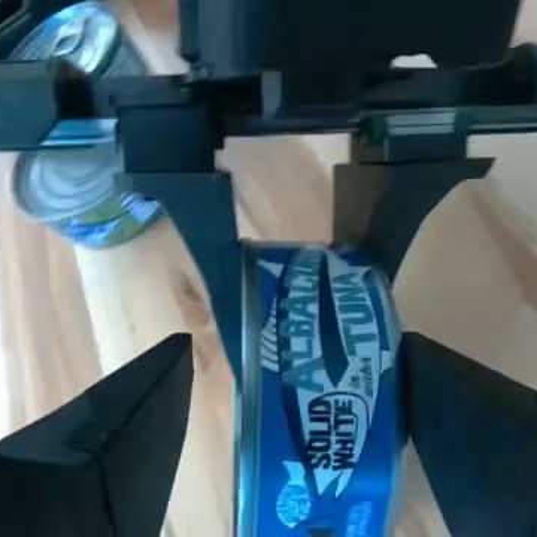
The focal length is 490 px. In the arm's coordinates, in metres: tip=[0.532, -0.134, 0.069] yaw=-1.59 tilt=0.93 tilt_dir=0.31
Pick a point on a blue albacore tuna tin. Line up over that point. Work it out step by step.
Blue albacore tuna tin: pixel (319, 431)
Where the gripper would land: (300, 357)
Error right in the picture ≈ 0.004 m
Error up in the picture ≈ -0.017 m
Picture right, in the arm's axes = (cos(yaw), sin(yaw)) = (cos(-1.59), sin(-1.59)) = (-0.019, -1.000)
Picture up, in the arm's axes = (-sin(yaw), cos(yaw)) = (1.000, -0.019)
Move = error right · picture right + error up · picture up = 0.004 · (-0.019, -1.000) + (-0.017) · (1.000, -0.019) = (-0.017, -0.004) m
Target = tip + move = (0.532, -0.134) + (-0.017, -0.004) = (0.515, -0.138) m
Length of the move = √((-0.017)² + (-0.004)²) = 0.017 m
Already lined up (within 0.02 m)? 0.017 < 0.02, so yes
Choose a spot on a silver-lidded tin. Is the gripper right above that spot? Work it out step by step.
Silver-lidded tin: pixel (67, 194)
Where the gripper would land: (300, 357)
Error right in the picture ≈ -0.123 m
Error up in the picture ≈ 0.110 m
Picture right, in the arm's axes = (cos(yaw), sin(yaw)) = (cos(-1.59), sin(-1.59)) = (-0.019, -1.000)
Picture up, in the arm's axes = (-sin(yaw), cos(yaw)) = (1.000, -0.019)
Move = error right · picture right + error up · picture up = -0.123 · (-0.019, -1.000) + 0.110 · (1.000, -0.019) = (0.112, 0.121) m
Target = tip + move = (0.532, -0.134) + (0.112, 0.121) = (0.644, -0.013) m
Length of the move = √(0.112² + 0.121²) = 0.165 m
Lined up (within 0.02 m)? 0.165 ≥ 0.02, so no
